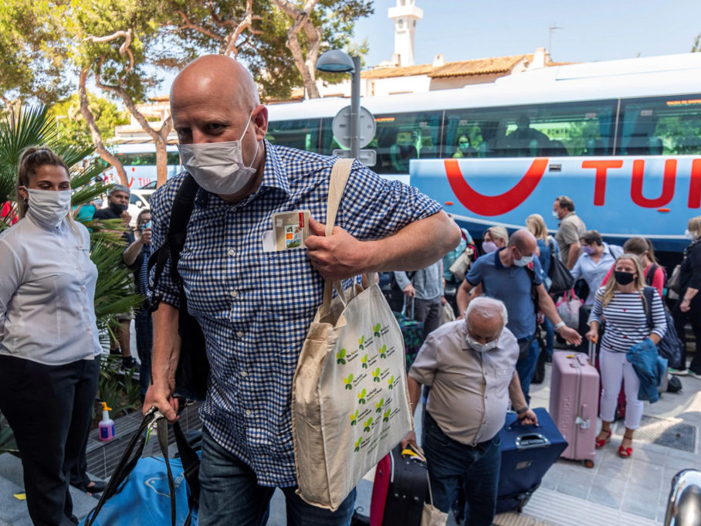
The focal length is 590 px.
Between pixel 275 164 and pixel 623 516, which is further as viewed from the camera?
pixel 623 516

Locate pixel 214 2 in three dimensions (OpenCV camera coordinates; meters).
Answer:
(-4.27, -8.14, 18.31)

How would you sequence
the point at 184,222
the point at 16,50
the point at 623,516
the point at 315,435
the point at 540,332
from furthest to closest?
the point at 16,50 → the point at 540,332 → the point at 623,516 → the point at 184,222 → the point at 315,435

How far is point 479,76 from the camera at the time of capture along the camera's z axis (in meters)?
34.2

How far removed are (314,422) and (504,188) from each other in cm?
1052

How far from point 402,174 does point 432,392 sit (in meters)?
9.75

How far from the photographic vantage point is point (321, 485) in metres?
1.41

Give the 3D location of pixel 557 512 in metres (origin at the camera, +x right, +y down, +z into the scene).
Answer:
(1.43, 1.73, 4.13)

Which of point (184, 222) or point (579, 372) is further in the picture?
point (579, 372)

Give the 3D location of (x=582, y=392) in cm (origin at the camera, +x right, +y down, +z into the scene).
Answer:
(187, 105, 481)

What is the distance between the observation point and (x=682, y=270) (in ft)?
23.9

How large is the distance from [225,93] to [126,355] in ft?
17.7

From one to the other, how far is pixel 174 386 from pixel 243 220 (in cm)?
59

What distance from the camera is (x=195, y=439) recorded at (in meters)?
2.10

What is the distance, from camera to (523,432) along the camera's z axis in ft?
12.8

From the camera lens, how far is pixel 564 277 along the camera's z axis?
664cm

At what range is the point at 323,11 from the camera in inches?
708

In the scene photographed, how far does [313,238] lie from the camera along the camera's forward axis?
1.32 meters

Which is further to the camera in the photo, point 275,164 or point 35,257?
point 35,257

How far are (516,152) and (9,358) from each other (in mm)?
10148

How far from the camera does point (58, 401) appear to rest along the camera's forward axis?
260cm

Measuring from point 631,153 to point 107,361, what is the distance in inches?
365

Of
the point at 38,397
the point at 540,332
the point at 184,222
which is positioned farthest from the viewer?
the point at 540,332
